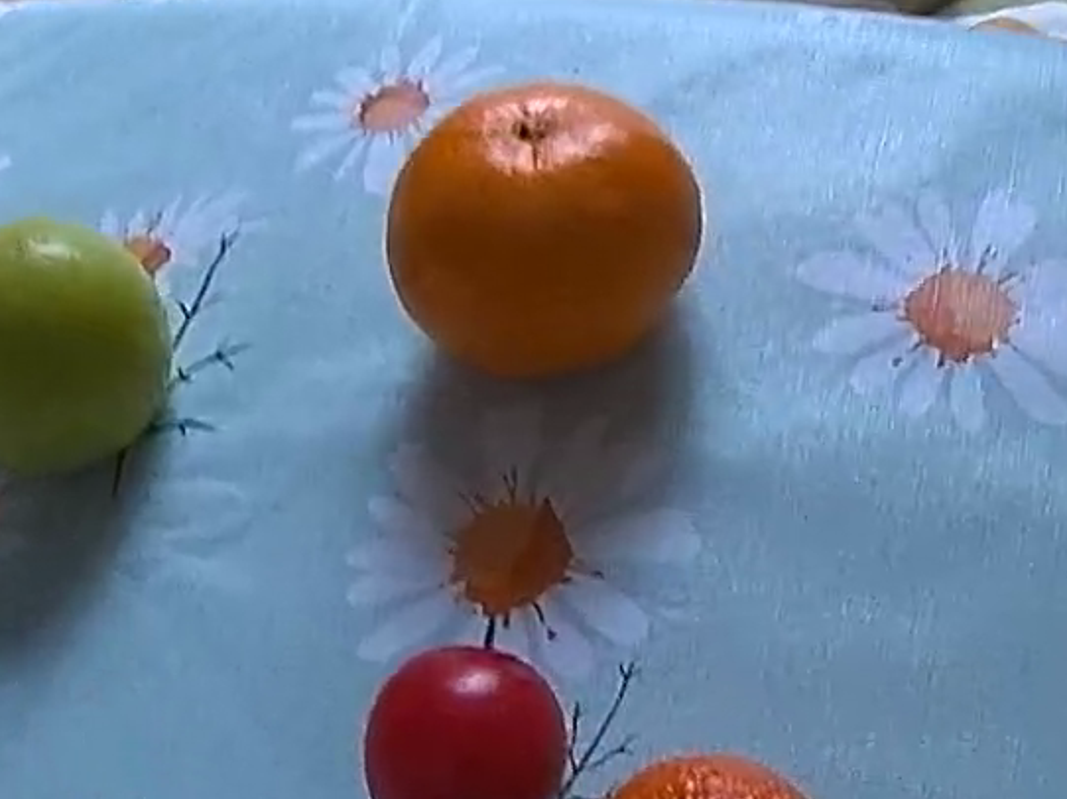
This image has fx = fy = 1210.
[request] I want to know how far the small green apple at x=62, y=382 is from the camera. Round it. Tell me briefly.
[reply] Roughly 8 in.
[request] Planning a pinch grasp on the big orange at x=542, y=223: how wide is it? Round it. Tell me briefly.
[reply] Best guess: 2 in.
